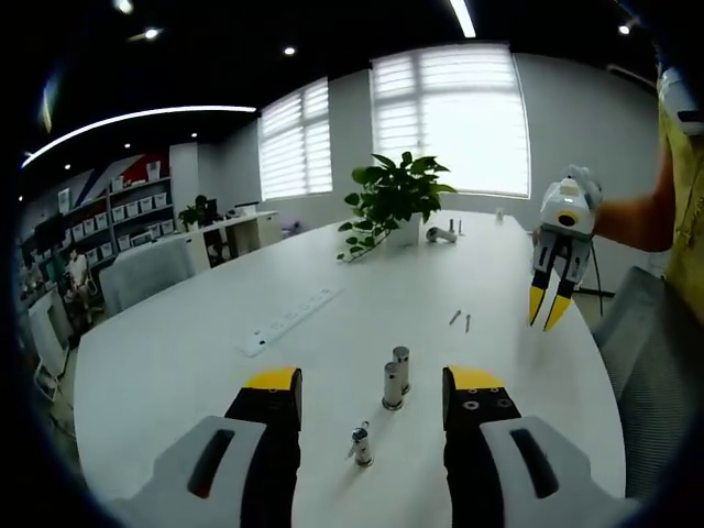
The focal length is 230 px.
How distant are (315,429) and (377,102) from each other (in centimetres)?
293.3

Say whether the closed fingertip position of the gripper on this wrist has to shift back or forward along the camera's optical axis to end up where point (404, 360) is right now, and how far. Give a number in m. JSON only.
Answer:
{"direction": "forward", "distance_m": 0.128}

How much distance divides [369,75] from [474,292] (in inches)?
114.10

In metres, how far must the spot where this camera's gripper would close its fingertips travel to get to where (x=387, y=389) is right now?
0.140

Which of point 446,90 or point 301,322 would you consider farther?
point 446,90

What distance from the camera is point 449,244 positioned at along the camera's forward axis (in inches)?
34.48

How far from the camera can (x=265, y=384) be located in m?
0.080

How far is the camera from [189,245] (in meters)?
1.940

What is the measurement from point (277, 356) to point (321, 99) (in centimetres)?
341.2

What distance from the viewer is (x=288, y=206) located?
3.408 meters

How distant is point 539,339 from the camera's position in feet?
1.004

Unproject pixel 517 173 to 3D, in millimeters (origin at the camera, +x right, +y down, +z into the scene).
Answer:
(1457, -924, 1787)

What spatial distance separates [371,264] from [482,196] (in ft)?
6.099

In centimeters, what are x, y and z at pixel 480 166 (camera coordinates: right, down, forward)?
(111.4, -100.8, 196.2)

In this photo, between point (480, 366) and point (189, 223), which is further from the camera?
point (189, 223)

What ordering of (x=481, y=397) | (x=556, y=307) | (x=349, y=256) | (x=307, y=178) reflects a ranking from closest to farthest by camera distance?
1. (x=481, y=397)
2. (x=556, y=307)
3. (x=349, y=256)
4. (x=307, y=178)

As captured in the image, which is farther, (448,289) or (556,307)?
(448,289)

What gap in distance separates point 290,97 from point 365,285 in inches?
147.92

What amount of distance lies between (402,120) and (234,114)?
347.0 cm

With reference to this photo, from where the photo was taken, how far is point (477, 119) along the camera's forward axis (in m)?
1.784

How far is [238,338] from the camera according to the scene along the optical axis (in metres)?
0.374

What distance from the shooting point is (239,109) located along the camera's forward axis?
2705 mm

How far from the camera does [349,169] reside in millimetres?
2688

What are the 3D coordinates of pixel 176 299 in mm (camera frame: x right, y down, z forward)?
(-590, 99, 526)

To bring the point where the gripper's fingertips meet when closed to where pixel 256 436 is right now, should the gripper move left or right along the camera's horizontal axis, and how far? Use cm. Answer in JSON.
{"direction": "left", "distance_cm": 3.6}

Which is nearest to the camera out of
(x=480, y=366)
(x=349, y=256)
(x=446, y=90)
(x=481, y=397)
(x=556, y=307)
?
(x=481, y=397)

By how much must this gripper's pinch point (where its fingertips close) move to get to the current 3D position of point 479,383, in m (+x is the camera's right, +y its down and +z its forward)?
(0.046, -0.007, -0.030)
